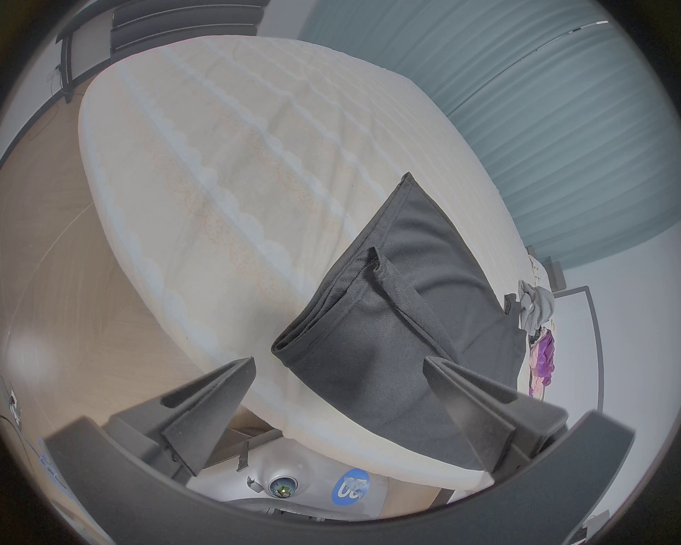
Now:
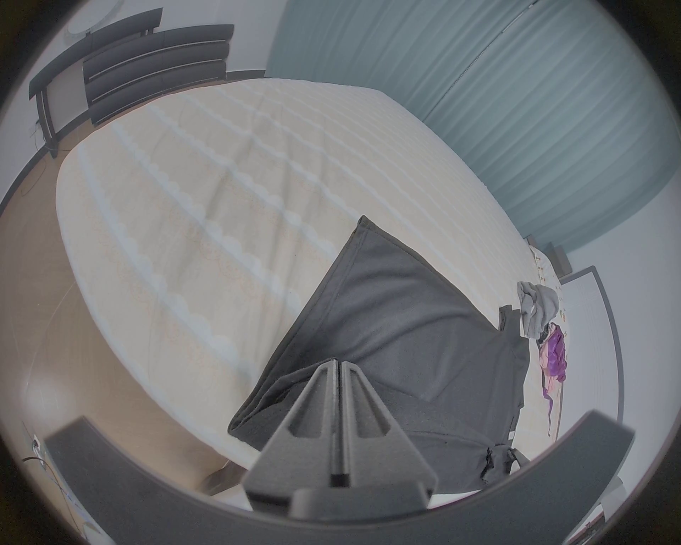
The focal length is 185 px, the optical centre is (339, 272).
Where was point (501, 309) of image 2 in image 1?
[506, 296]
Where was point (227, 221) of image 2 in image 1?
[288, 140]
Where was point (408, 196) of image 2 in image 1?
[439, 173]
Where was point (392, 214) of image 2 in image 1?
[428, 182]
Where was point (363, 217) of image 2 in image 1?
[408, 173]
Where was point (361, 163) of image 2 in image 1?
[402, 133]
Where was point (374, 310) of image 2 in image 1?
[417, 255]
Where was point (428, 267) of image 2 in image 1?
[457, 234]
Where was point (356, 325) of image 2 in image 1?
[404, 263]
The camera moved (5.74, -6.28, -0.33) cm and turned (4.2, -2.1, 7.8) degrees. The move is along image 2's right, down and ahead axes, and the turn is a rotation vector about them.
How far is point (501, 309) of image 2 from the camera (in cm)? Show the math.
In image 1: (506, 296)
Lens distortion: too large to triangulate
Depth ~ 36.3 cm
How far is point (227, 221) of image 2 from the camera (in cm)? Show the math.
In image 1: (288, 140)
Lens distortion: too large to triangulate
Depth ~ 17.8 cm
